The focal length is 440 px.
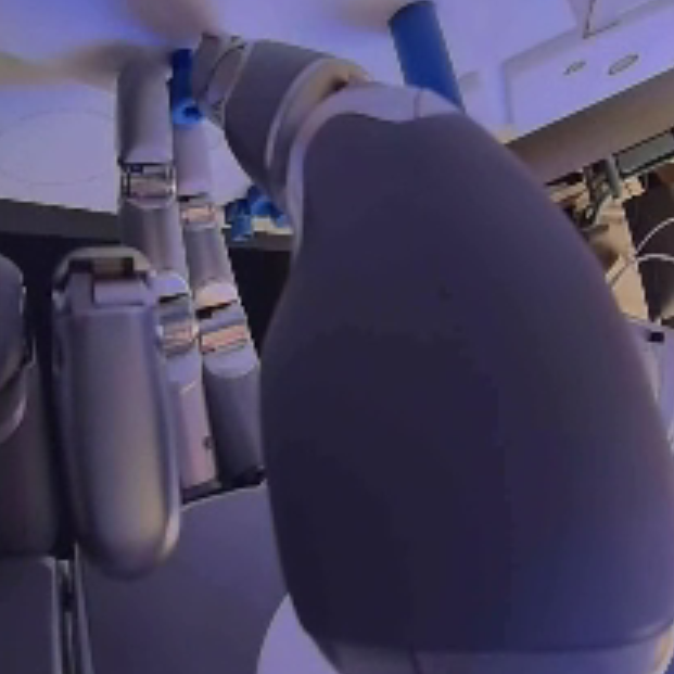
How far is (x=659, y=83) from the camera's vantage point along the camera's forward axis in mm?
329

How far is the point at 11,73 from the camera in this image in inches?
3.83

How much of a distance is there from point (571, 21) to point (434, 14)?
3.58 inches

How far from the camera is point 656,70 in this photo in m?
0.270

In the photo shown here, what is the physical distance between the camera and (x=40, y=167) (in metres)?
0.152

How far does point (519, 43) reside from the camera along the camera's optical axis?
0.584ft

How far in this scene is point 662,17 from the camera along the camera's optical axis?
0.176 metres

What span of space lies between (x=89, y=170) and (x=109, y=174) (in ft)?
0.039

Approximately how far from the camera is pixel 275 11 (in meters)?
0.117

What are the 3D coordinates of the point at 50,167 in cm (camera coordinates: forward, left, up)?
(15.5, 12.2, 5.4)

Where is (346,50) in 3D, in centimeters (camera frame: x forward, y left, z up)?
(14.9, -0.5, 8.5)

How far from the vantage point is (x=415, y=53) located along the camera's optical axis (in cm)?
12.6

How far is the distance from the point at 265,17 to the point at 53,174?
0.115 metres

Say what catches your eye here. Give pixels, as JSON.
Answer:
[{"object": "small blue peg", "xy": [193, 83]}]

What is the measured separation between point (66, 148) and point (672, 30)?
0.341 metres
